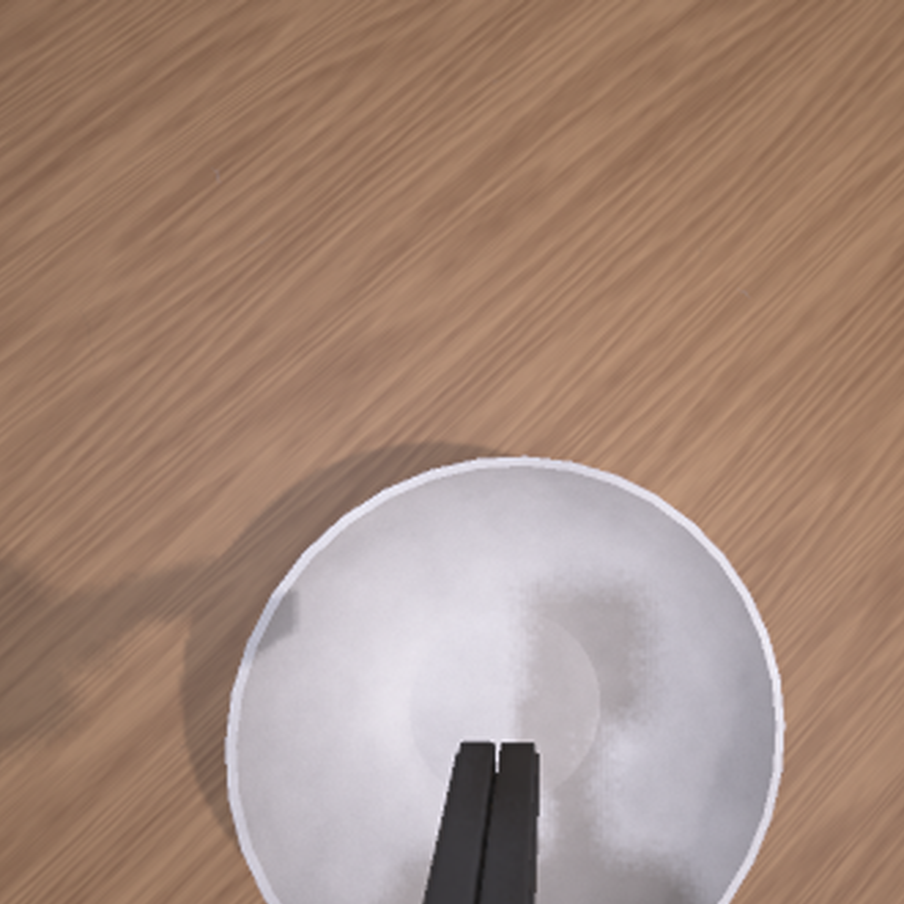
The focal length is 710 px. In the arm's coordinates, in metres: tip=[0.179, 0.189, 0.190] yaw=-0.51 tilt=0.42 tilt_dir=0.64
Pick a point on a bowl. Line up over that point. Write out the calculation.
Bowl: pixel (508, 653)
Going straight down, the gripper lands at: (460, 665)
Error right in the picture ≈ 0.018 m
Error up in the picture ≈ 0.004 m
Picture right, in the arm's axes = (cos(yaw), sin(yaw)) = (cos(-0.51), sin(-0.51)) = (0.873, -0.488)
Picture up, in the arm's axes = (-sin(yaw), cos(yaw)) = (0.488, 0.873)
Move = error right × picture right + error up × picture up = 0.018 × (0.873, -0.488) + 0.004 × (0.488, 0.873) = (0.018, -0.005) m
New position = tip + move = (0.179, 0.189) + (0.018, -0.005) = (0.197, 0.184) m
Distance to move = √(0.018² + (-0.005)²) = 0.019 m
Lined up already (within 0.02 m)? 0.019 < 0.02, so yes
